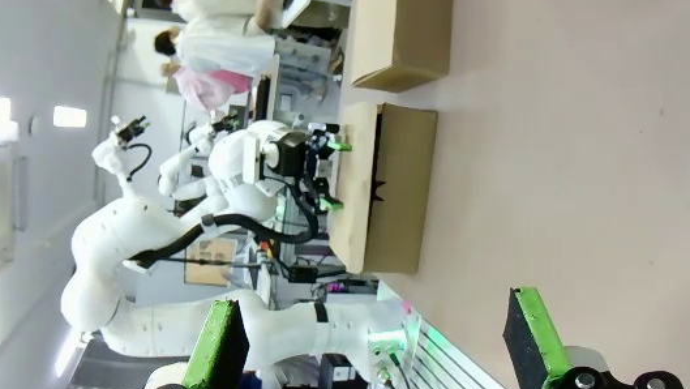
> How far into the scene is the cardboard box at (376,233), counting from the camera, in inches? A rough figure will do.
26
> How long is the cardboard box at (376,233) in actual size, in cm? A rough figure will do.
23
